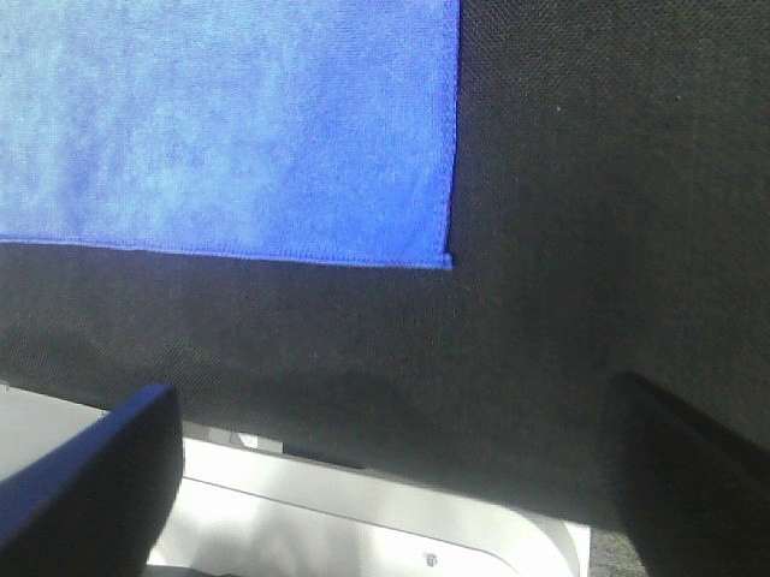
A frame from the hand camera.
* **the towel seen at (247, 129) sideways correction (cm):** 5.8 left
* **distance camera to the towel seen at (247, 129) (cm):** 26.7
